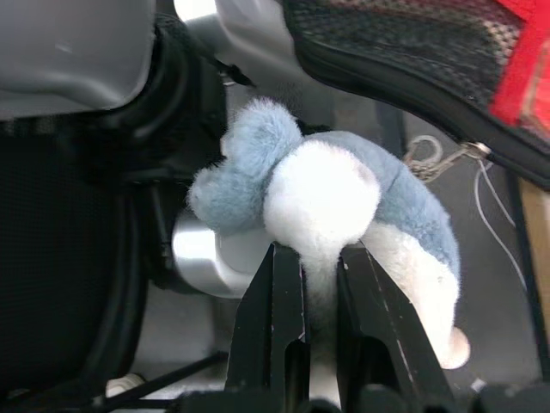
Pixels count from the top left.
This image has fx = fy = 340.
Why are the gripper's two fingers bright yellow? The gripper's fingers are black, not yellow.
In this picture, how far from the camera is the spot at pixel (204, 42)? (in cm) 28.1
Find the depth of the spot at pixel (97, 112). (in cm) 19.6
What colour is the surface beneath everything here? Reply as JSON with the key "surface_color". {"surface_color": "gray"}
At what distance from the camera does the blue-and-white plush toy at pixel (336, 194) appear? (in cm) 8.4
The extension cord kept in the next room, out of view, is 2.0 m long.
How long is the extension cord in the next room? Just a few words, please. 2.0 m long
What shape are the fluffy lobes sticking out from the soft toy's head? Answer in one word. Round
